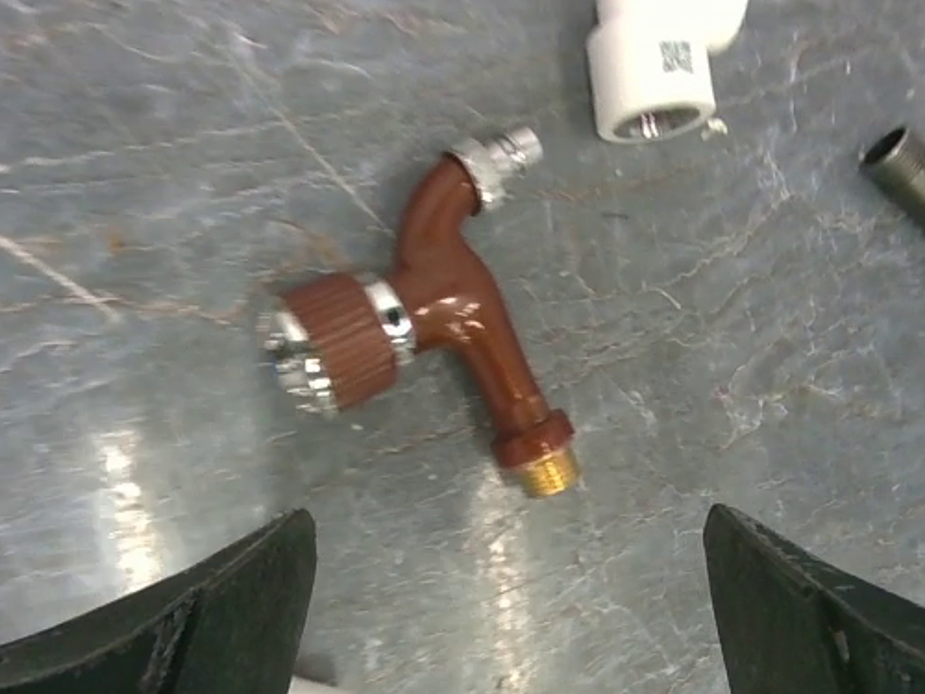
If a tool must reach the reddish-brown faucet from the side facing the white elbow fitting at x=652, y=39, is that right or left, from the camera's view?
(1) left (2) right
2
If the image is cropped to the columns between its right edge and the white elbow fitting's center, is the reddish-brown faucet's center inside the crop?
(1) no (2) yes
1
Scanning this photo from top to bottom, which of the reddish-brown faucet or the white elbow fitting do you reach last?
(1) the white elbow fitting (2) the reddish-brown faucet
2
